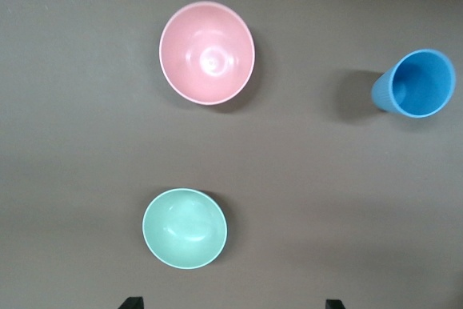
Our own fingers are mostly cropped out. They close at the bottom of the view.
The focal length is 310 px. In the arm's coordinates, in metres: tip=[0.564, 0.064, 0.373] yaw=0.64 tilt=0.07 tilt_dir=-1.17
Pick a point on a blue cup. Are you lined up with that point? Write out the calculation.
Blue cup: at (417, 87)
Where the gripper would land: (253, 188)
Error right in the image ≈ 0.249 m
Error up in the image ≈ 0.156 m
Image right, in the arm's axes = (cos(yaw), sin(yaw)) = (cos(0.64), sin(0.64)) = (0.802, 0.597)
Image up, in the arm's axes = (-sin(yaw), cos(yaw)) = (-0.597, 0.802)
Move = error right × image right + error up × image up = 0.249 × (0.802, 0.597) + 0.156 × (-0.597, 0.802) = (0.107, 0.274) m
Target = tip + move = (0.564, 0.064) + (0.107, 0.274) = (0.671, 0.338) m
Length of the move = √(0.107² + 0.274²) = 0.294 m
Lined up (within 0.02 m)? 0.294 ≥ 0.02, so no
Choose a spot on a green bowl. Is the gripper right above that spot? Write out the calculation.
Green bowl: at (184, 223)
Where the gripper would land: (253, 188)
Error right in the image ≈ -0.121 m
Error up in the image ≈ -0.061 m
Image right, in the arm's axes = (cos(yaw), sin(yaw)) = (cos(0.64), sin(0.64)) = (0.802, 0.597)
Image up, in the arm's axes = (-sin(yaw), cos(yaw)) = (-0.597, 0.802)
Move = error right × image right + error up × image up = -0.121 × (0.802, 0.597) + (-0.061) × (-0.597, 0.802) = (-0.061, -0.121) m
Target = tip + move = (0.564, 0.064) + (-0.061, -0.121) = (0.503, -0.057) m
Length of the move = √((-0.061)² + (-0.121)²) = 0.136 m
Lined up (within 0.02 m)? 0.136 ≥ 0.02, so no
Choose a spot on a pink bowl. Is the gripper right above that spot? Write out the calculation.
Pink bowl: at (206, 44)
Where the gripper would land: (253, 188)
Error right in the image ≈ -0.067 m
Error up in the image ≈ 0.225 m
Image right, in the arm's axes = (cos(yaw), sin(yaw)) = (cos(0.64), sin(0.64)) = (0.802, 0.597)
Image up, in the arm's axes = (-sin(yaw), cos(yaw)) = (-0.597, 0.802)
Move = error right × image right + error up × image up = -0.067 × (0.802, 0.597) + 0.225 × (-0.597, 0.802) = (-0.188, 0.140) m
Target = tip + move = (0.564, 0.064) + (-0.188, 0.140) = (0.376, 0.204) m
Length of the move = √((-0.188)² + 0.140²) = 0.234 m
Lined up (within 0.02 m)? 0.234 ≥ 0.02, so no
